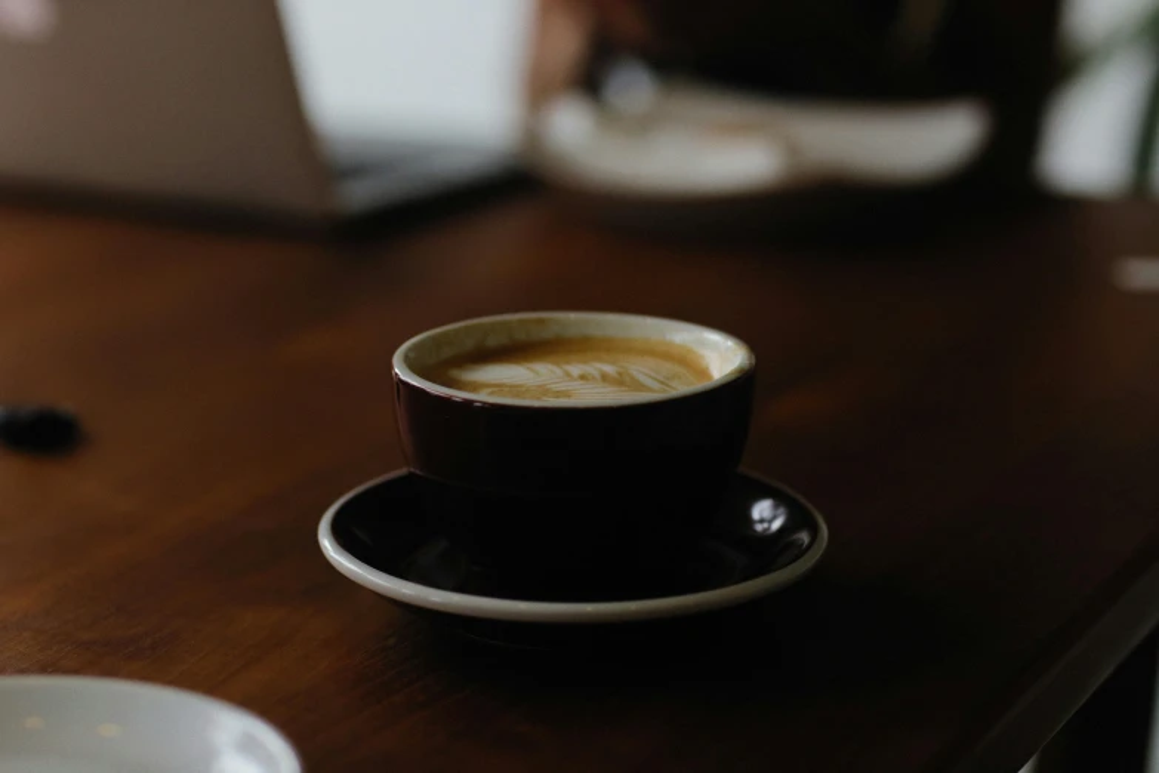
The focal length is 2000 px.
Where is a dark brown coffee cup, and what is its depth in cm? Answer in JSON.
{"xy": [572, 450], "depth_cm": 57.2}
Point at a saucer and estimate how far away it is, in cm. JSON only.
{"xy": [478, 596], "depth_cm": 57.7}
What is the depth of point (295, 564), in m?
0.658
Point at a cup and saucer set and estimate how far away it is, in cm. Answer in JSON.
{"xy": [572, 480], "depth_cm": 57.6}
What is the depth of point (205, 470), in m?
0.758
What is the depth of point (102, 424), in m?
0.817
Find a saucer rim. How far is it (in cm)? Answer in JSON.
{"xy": [563, 610], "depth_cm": 54.7}
